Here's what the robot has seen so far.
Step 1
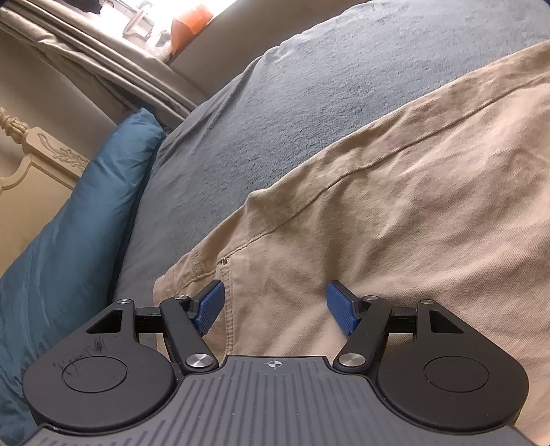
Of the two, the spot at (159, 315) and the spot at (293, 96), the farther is the spot at (293, 96).
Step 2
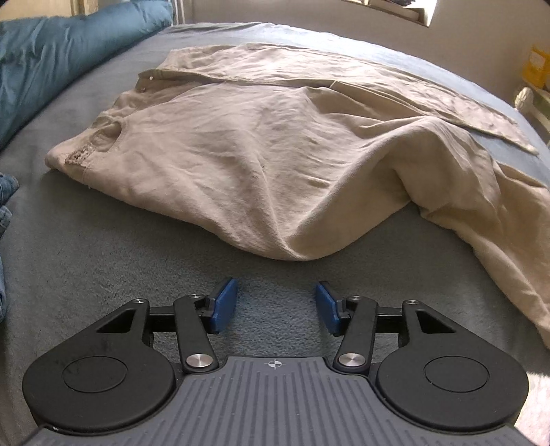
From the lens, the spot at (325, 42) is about 0.539 m away.
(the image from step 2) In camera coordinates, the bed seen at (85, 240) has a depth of 0.151 m.
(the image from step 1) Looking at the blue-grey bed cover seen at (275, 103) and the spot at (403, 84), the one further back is the blue-grey bed cover seen at (275, 103).
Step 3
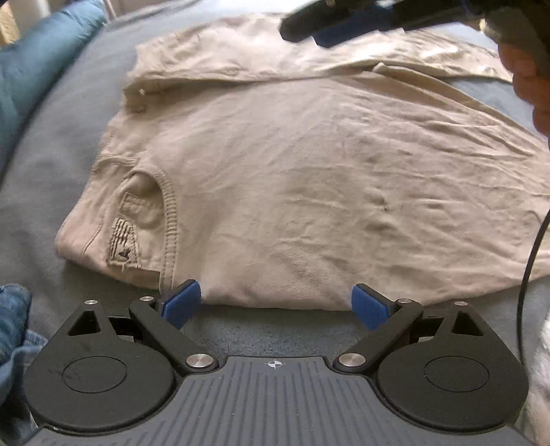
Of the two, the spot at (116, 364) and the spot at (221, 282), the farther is the spot at (221, 282).
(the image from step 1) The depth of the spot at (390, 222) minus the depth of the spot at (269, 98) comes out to -0.182 m.
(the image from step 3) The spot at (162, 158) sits 0.172 m from the camera.
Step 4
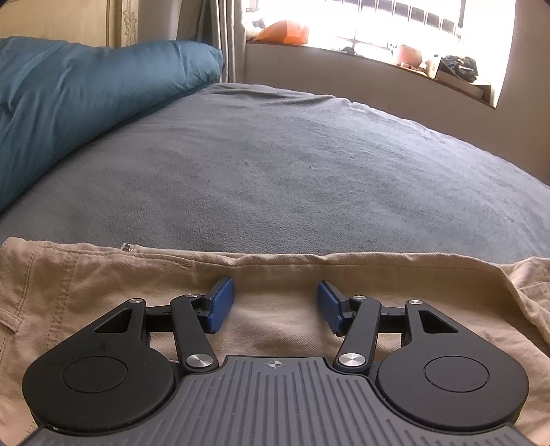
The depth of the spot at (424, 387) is 0.044 m.
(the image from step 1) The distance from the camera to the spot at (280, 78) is 0.321 m.
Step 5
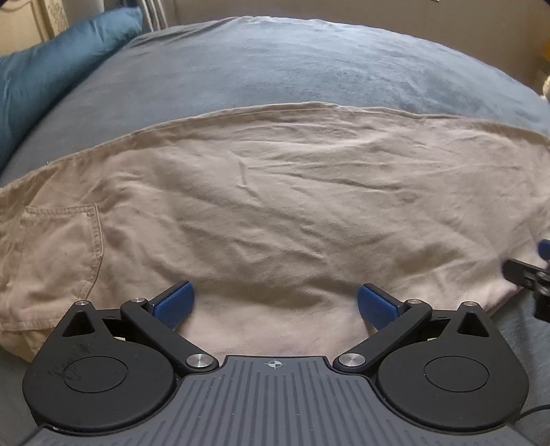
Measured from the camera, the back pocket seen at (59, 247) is 0.155 m away.
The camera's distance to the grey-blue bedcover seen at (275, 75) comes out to 0.291 m.
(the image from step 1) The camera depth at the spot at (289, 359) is 0.063 m.
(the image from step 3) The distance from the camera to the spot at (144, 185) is 0.165 m.
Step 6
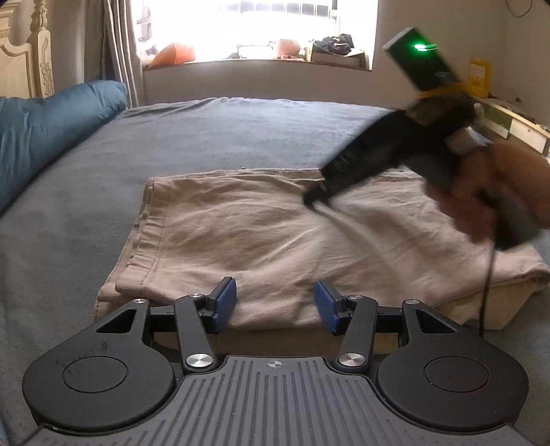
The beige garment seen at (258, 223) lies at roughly 0.205 m from the camera.
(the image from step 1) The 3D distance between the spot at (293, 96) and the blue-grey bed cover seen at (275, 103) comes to 0.028 m.
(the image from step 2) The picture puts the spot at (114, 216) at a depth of 0.165 m.
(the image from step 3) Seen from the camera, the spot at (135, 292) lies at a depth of 0.144 m.
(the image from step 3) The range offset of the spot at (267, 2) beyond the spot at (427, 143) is 0.226 m.
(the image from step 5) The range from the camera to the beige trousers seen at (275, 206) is 0.160 m.
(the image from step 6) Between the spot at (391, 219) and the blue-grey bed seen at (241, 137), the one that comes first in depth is the spot at (391, 219).
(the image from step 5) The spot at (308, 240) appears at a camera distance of 0.145 m.
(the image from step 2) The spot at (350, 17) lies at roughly 1.027 m from the camera.
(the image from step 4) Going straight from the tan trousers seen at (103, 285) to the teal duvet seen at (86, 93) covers 0.298 m.
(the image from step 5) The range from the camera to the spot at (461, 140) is 0.212 m.
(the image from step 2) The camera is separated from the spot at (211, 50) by 0.401 m.
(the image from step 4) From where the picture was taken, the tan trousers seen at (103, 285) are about 0.120 m away.
